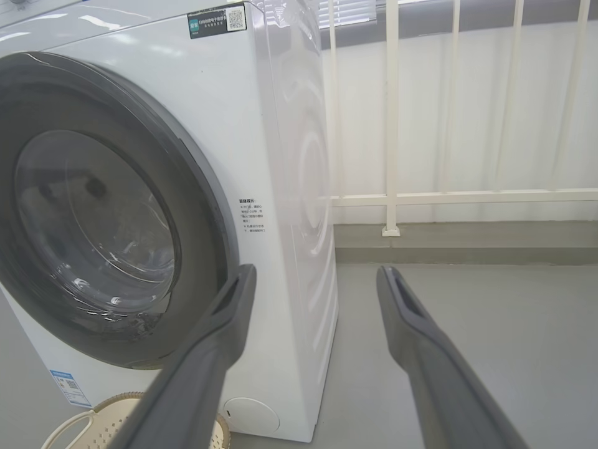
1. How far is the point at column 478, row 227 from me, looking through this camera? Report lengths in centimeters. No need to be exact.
around 131 cm
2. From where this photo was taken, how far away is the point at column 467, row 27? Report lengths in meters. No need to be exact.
around 1.13 m
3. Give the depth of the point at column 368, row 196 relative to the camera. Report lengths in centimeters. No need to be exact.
around 134 cm
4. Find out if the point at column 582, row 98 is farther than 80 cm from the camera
yes
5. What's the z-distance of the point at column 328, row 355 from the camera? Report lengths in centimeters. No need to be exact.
around 76 cm
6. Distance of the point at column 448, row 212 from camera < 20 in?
no
